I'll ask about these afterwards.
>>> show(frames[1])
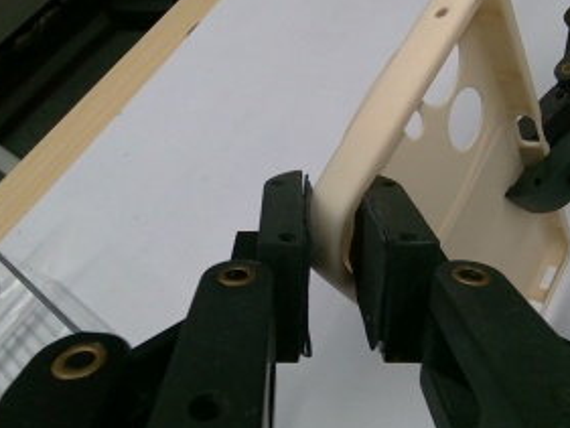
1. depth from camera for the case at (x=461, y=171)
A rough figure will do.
Approximately 142 millimetres.
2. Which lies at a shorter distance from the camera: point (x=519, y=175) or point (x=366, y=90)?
Point (x=519, y=175).
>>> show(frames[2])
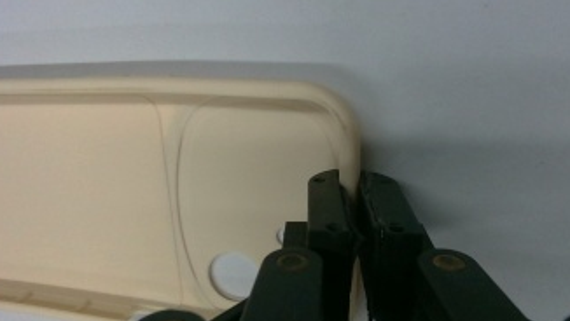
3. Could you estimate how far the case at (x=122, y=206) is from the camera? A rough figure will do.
Approximately 131 millimetres.
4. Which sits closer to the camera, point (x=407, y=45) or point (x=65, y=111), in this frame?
Point (x=407, y=45).
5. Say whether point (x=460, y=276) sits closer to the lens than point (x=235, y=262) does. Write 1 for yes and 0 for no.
1
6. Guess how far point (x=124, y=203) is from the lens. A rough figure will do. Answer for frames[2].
Approximately 131 millimetres.
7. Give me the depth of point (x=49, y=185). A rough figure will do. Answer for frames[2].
Approximately 138 millimetres.
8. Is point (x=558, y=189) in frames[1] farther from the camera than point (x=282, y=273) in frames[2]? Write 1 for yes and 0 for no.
1
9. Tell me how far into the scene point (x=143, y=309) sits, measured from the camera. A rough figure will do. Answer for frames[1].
Approximately 316 millimetres.
